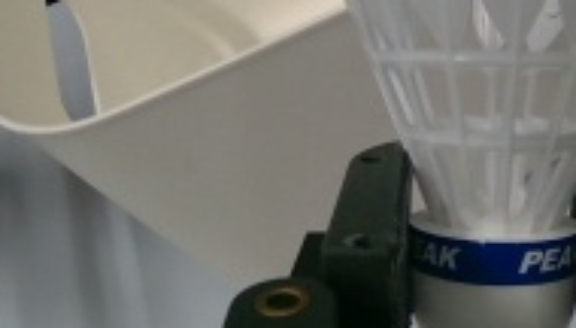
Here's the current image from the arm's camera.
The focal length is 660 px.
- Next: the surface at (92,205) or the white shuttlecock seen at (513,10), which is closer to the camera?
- the white shuttlecock seen at (513,10)
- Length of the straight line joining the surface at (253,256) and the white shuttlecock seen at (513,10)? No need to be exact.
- 194 millimetres
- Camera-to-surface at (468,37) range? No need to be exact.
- 73 millimetres
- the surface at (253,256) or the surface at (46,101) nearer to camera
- the surface at (46,101)
